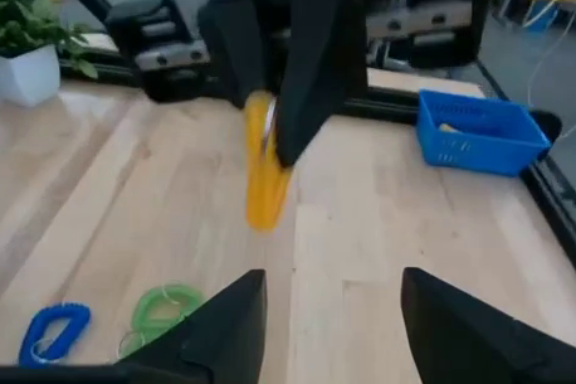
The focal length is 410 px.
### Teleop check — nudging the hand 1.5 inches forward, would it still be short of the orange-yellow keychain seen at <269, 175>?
Yep

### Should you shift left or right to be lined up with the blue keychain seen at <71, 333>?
left

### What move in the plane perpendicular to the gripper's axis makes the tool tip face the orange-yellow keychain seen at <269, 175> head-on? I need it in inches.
0.8 to the left and 0.6 up

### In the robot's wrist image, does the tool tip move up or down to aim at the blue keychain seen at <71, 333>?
down

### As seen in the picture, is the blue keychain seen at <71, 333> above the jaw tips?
Nope

